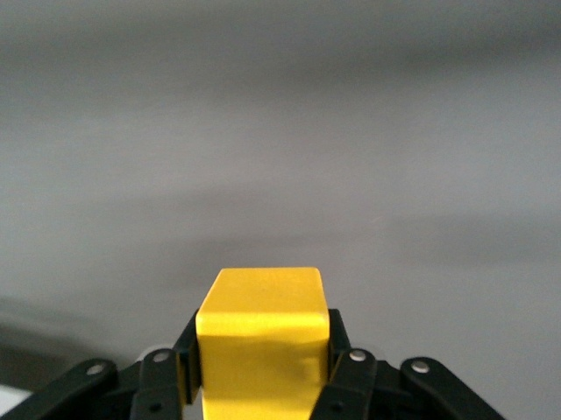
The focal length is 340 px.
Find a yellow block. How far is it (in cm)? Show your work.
Pixel: (261, 317)
Opposite edges: (199, 343), (327, 343)
Apparent size = 327 - 199 = 128 px
Physical size: about 4.7 cm
Depth = focal length * physical size / apparent size = 340 * 4.7 / 128 = 12.5 cm
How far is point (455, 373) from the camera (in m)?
0.396
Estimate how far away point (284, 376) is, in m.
0.128
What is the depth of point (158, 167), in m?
0.378
